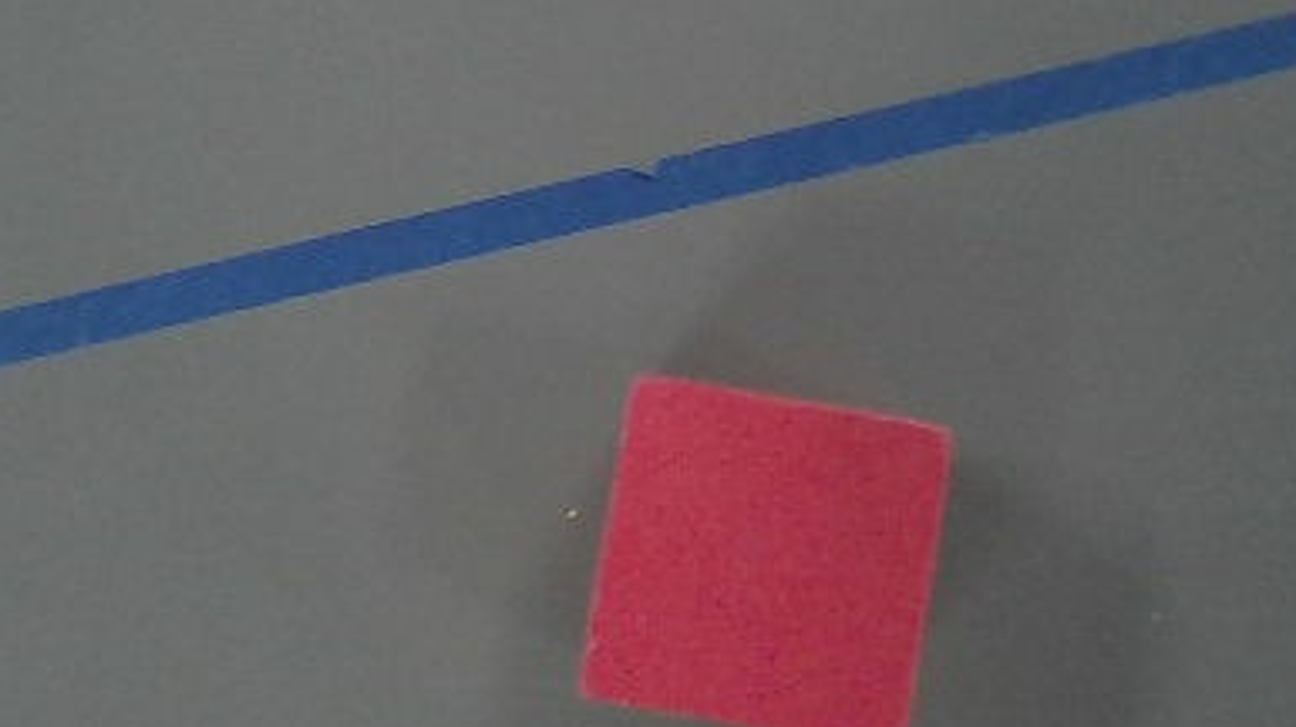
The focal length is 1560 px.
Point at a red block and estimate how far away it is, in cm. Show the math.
Pixel: (769, 543)
Endpoints: (739, 725), (797, 400)
Size in the image = sqrt((797 - 739)**2 + (725 - 400)**2) = 330 px
Real size ~ 4.9 cm
Depth = focal length * real size / size in the image = 1560 * 4.9 / 330 = 23.2 cm
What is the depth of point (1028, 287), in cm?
28.7
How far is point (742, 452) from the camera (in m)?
0.236
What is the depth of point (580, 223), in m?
0.289
